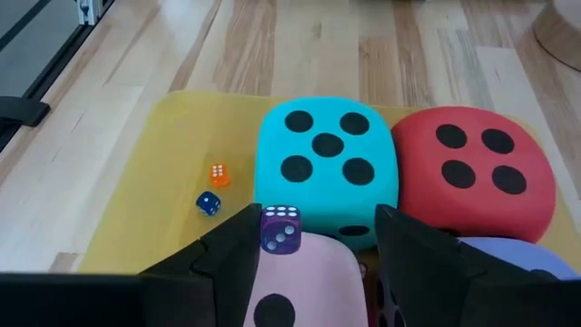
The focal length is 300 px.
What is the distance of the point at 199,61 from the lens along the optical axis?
0.325 metres

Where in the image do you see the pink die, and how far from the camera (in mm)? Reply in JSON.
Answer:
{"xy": [300, 286], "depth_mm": 126}

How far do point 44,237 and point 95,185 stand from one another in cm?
5.0

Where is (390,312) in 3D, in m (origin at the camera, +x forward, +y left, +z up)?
(0.150, -0.051, -0.075)

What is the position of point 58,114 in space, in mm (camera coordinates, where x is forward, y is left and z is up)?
(287, 228, 49)

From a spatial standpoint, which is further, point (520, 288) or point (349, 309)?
point (349, 309)

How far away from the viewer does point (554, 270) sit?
12.8cm

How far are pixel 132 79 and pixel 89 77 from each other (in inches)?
1.91

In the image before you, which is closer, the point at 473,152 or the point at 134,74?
the point at 473,152

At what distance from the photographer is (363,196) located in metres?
0.150

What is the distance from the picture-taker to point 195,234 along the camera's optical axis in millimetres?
222

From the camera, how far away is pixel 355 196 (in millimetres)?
150

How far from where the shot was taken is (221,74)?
0.314 meters

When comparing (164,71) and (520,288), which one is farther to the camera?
(164,71)

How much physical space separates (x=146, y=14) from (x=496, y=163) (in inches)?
16.28

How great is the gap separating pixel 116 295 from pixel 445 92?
0.328 meters

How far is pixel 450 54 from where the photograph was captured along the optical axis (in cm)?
32.7

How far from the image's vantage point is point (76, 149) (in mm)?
265
